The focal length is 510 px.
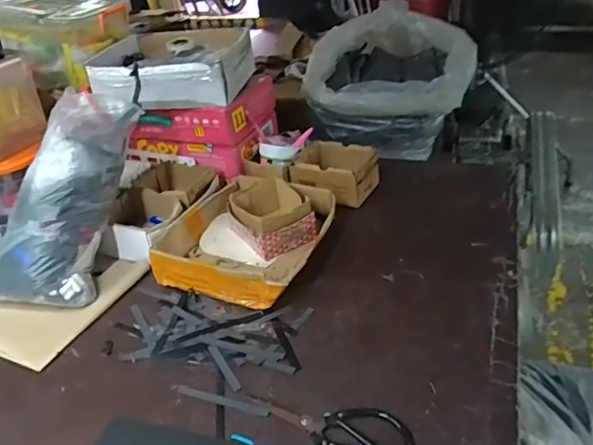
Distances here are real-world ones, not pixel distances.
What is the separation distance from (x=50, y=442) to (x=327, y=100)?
94.2 centimetres

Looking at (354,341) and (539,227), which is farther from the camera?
(539,227)

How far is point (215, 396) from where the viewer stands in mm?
700

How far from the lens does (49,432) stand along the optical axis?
2.231ft

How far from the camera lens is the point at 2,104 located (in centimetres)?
106.3

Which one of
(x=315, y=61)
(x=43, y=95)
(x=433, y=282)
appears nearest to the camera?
(x=433, y=282)

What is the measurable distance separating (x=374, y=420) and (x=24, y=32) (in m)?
1.135

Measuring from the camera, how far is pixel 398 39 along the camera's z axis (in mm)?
1619

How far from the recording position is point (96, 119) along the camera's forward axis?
3.077 ft

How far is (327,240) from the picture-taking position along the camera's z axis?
3.144 ft

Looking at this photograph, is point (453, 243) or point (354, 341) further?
point (453, 243)

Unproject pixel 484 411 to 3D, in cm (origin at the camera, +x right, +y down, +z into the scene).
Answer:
(23.7, 23.8, 63.7)

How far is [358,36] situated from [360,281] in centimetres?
92.8

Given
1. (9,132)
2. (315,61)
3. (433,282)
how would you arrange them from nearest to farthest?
(433,282), (9,132), (315,61)

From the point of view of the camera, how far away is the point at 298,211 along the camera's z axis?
3.056ft

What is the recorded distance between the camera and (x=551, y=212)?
1403 mm

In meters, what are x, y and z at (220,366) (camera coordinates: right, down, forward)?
(-0.112, 0.212, 0.748)

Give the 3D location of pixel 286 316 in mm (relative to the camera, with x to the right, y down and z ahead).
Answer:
(-16, 152, 820)

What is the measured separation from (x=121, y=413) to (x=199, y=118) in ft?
2.082

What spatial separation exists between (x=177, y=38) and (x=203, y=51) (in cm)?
15.2

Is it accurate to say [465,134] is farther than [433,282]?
Yes

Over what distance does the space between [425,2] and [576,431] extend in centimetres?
164.8

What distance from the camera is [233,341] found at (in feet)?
2.567
